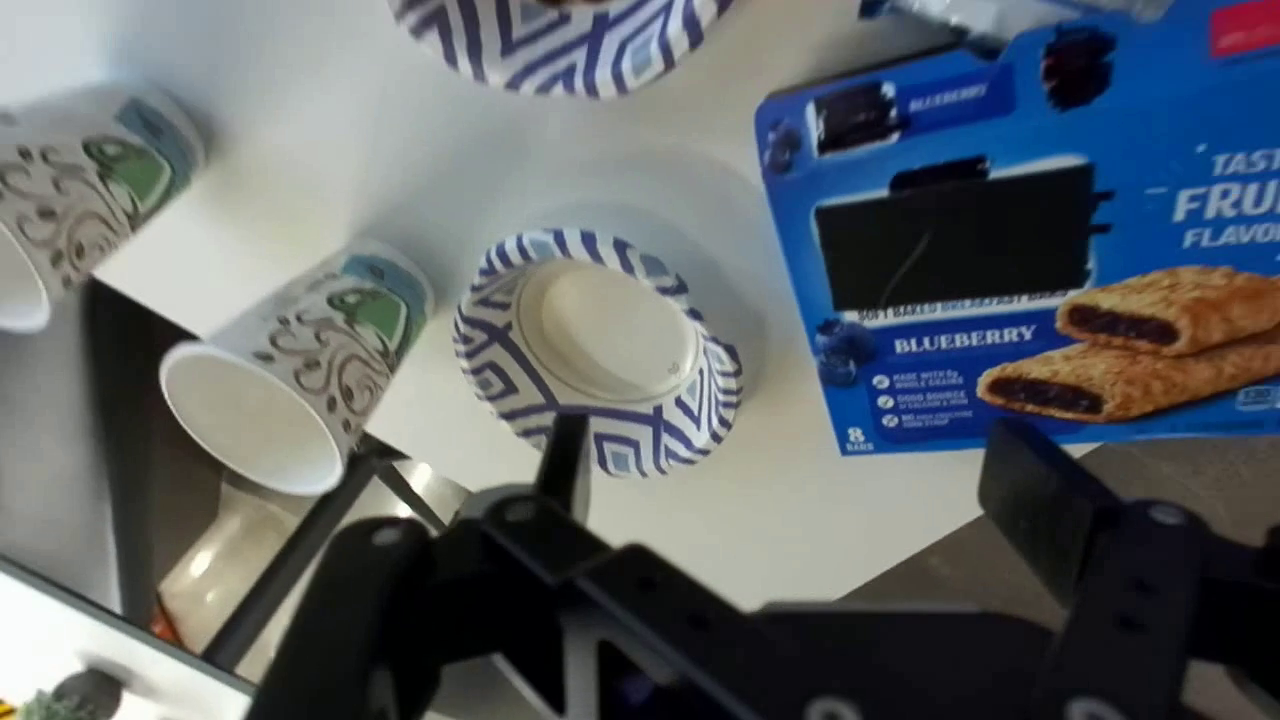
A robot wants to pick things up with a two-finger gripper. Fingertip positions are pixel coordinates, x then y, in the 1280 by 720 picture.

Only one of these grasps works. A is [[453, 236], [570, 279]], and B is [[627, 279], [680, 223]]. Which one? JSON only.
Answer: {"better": "B", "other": "blocked"}

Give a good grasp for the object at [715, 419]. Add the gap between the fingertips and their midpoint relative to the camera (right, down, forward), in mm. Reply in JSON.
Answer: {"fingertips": [[676, 379], [747, 419]], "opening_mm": 43, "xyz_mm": [35, 19, 381]}

